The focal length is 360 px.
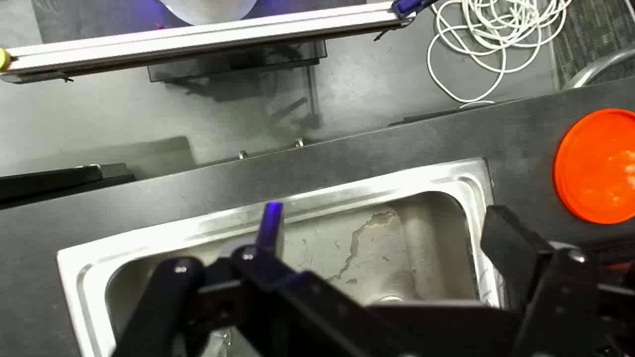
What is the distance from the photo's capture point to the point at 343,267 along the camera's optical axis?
0.606 meters

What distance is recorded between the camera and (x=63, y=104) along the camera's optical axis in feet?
4.065

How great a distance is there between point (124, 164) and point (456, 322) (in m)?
1.387

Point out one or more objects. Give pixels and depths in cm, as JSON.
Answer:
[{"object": "countertop", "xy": [188, 196], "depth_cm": 44.4}]

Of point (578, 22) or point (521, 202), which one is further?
point (578, 22)

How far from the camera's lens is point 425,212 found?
1.939 ft

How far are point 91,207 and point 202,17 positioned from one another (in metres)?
0.283

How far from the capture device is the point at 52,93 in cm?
123.2

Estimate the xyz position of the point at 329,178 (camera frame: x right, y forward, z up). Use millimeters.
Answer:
(15, 467, 0)

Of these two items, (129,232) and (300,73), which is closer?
(129,232)

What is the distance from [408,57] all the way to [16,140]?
1.405 metres

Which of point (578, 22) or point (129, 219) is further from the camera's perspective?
point (578, 22)

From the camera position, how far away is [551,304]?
0.086 m

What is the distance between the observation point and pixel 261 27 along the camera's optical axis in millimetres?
496

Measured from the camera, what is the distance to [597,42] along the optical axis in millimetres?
1493

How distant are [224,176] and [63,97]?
112.2 centimetres

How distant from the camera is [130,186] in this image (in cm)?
43.5

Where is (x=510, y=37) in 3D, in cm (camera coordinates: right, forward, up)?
(75.8, 143.2, 55.8)
